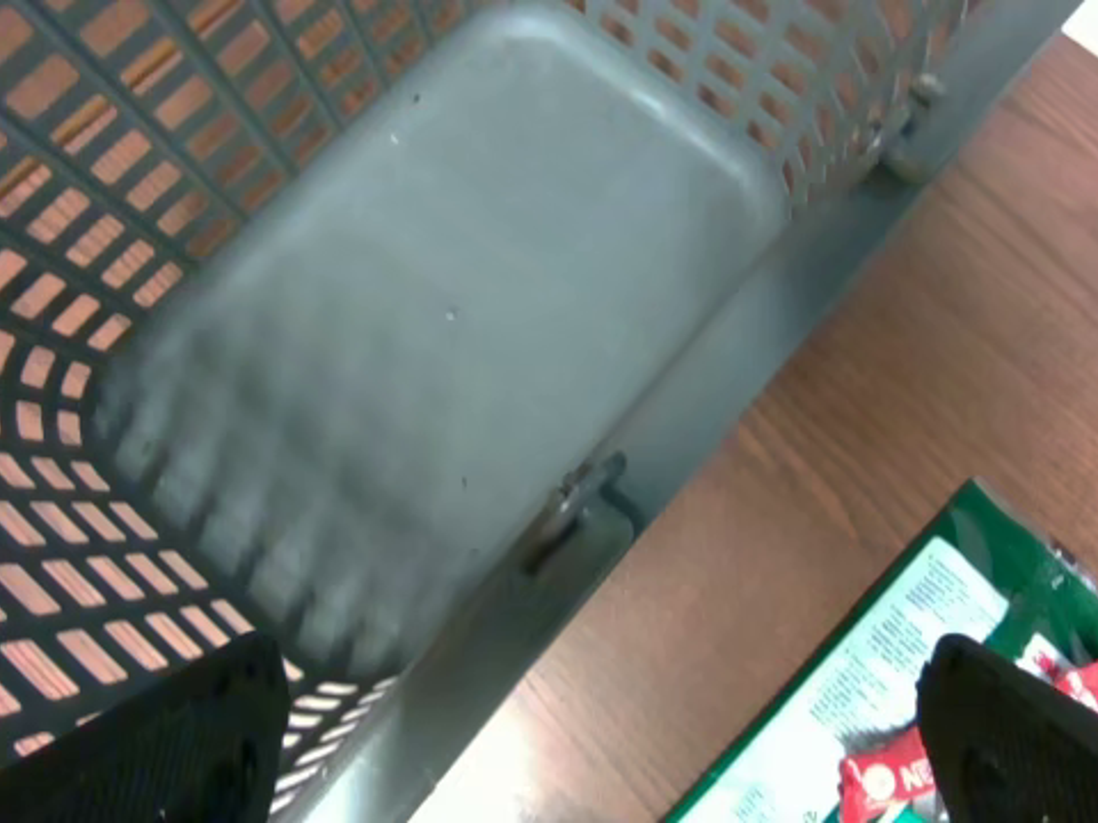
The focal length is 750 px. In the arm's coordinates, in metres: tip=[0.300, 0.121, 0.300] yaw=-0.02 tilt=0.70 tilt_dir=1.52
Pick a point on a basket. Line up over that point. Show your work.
Basket: at (314, 403)
Going straight down, the gripper lands at: (578, 616)
Error right in the picture ≈ -0.146 m
Error up in the picture ≈ 0.110 m
Picture right, in the arm's axes = (cos(yaw), sin(yaw)) = (cos(-0.02), sin(-0.02)) = (1.000, -0.020)
Picture up, in the arm's axes = (-sin(yaw), cos(yaw)) = (0.020, 1.000)
Move = error right × picture right + error up × picture up = -0.146 × (1.000, -0.020) + 0.110 × (0.020, 1.000) = (-0.144, 0.113) m
Goal = tip + move = (0.300, 0.121) + (-0.144, 0.113) = (0.156, 0.234) m
Distance to move = √((-0.144)² + 0.113²) = 0.183 m
Lined up before the move (within 0.02 m)? 0.183 ≥ 0.02, so no
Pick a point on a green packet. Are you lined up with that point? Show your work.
Green packet: at (982, 581)
Going straight down, the gripper lands at: (578, 616)
Error right in the picture ≈ 0.218 m
Error up in the picture ≈ 0.020 m
Picture right, in the arm's axes = (cos(yaw), sin(yaw)) = (cos(-0.02), sin(-0.02)) = (1.000, -0.020)
Picture up, in the arm's axes = (-sin(yaw), cos(yaw)) = (0.020, 1.000)
Move = error right × picture right + error up × picture up = 0.218 × (1.000, -0.020) + 0.020 × (0.020, 1.000) = (0.218, 0.016) m
Goal = tip + move = (0.300, 0.121) + (0.218, 0.016) = (0.518, 0.137) m
Distance to move = √(0.218² + 0.016²) = 0.219 m
Lined up (within 0.02 m)? 0.219 ≥ 0.02, so no
